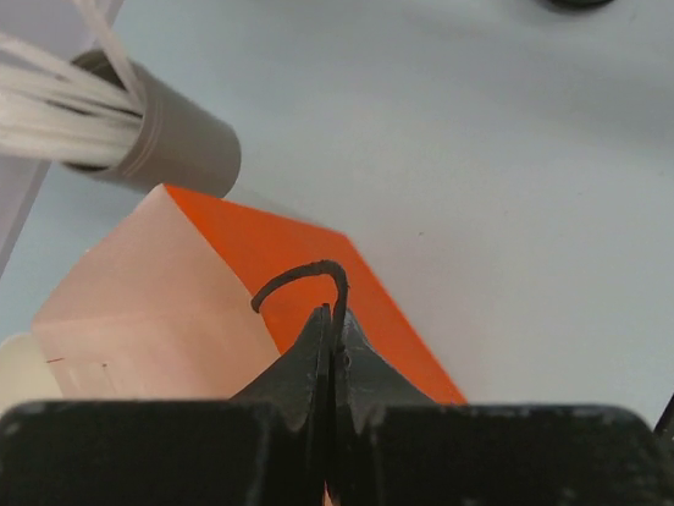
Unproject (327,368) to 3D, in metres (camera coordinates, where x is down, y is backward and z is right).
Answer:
(0.024, -0.097, -0.002)

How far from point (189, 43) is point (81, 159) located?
0.22m

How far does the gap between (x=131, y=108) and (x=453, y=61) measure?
306 millimetres

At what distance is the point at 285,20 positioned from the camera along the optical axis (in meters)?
0.51

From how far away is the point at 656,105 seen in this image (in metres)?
0.41

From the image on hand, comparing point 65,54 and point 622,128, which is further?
point 65,54

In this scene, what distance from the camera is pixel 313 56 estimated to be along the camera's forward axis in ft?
1.65

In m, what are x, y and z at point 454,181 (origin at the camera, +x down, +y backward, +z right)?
(-0.067, -0.451, 0.111)

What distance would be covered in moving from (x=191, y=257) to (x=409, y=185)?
0.906 feet

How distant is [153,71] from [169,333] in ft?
1.38

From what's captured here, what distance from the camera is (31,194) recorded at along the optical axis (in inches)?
23.78

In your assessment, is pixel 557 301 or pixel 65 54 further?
pixel 65 54

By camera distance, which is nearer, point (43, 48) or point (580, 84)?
point (580, 84)

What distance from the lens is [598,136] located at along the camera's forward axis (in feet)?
1.38

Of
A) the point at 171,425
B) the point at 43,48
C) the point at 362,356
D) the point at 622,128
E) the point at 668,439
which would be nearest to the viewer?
the point at 171,425

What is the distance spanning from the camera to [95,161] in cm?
40.7

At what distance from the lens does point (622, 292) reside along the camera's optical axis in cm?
40.5

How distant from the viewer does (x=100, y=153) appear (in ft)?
1.35

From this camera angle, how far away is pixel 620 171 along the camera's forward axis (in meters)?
0.41

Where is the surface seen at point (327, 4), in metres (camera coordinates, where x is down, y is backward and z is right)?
(-0.260, -0.501, -0.010)

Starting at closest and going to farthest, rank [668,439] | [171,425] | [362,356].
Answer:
[171,425] < [362,356] < [668,439]

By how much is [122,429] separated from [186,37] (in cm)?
59.9

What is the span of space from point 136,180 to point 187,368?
9.03 inches
